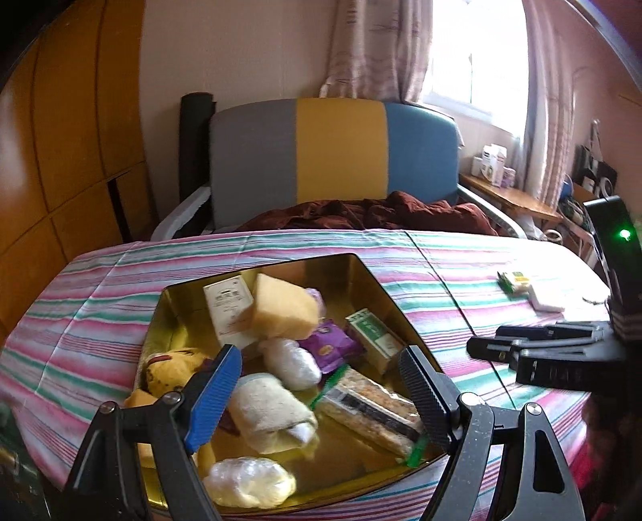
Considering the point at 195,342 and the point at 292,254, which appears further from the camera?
the point at 292,254

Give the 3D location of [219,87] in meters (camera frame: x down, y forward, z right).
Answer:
(-0.978, 0.885, -0.506)

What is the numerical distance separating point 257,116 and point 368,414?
1.07m

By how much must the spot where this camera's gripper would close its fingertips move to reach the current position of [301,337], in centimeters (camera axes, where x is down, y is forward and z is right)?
(2.2, 11.0, -1.8)

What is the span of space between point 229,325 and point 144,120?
4.778 feet

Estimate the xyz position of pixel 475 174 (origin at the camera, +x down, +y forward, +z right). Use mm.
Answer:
(-652, 1194, 958)

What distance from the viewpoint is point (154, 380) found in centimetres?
17.7

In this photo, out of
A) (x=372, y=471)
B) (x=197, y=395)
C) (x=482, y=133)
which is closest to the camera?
(x=197, y=395)

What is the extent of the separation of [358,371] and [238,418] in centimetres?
13.4

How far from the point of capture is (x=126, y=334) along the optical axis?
0.28m

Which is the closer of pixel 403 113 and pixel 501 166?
pixel 403 113

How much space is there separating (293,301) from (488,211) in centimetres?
95.6

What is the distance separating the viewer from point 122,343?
0.27 metres

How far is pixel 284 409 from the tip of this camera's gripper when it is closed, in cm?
8.1

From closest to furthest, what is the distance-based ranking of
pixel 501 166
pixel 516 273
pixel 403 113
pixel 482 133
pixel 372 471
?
1. pixel 372 471
2. pixel 516 273
3. pixel 403 113
4. pixel 501 166
5. pixel 482 133

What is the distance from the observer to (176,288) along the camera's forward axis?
292 millimetres

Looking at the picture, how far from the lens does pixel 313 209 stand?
71.7 centimetres

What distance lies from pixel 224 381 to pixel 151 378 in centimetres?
15.1

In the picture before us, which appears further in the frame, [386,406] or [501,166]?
[501,166]

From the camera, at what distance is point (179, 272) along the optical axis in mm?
405

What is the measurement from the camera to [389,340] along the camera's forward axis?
24.5 cm

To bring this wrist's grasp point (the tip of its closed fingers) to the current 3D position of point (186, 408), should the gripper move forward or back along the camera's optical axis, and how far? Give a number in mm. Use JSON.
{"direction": "back", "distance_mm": 62}

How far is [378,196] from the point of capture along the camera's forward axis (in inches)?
38.60

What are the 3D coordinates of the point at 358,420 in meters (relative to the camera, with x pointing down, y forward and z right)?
(0.117, 0.182, 0.033)

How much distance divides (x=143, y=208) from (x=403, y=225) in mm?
1286

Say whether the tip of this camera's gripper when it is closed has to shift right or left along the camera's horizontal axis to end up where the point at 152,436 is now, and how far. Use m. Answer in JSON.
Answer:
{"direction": "left", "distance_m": 0.051}

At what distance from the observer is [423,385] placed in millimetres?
87
